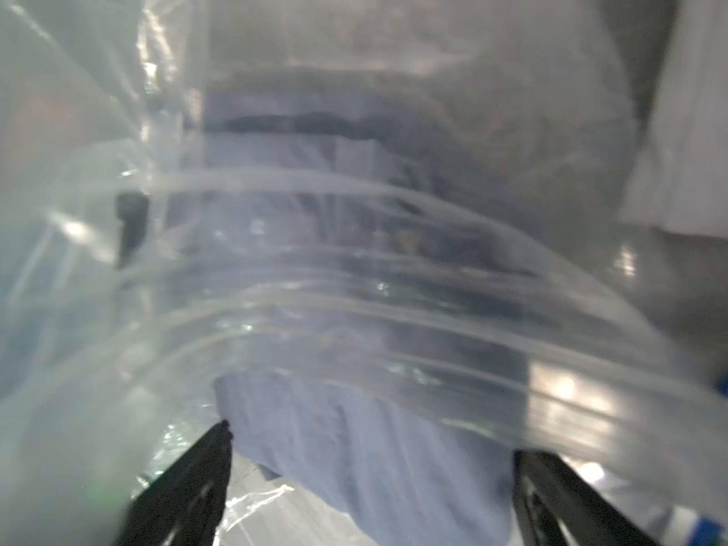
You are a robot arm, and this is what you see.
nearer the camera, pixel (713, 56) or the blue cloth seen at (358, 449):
pixel (713, 56)
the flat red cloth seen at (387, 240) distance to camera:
no flat red cloth visible
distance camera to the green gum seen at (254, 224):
no green gum in this image
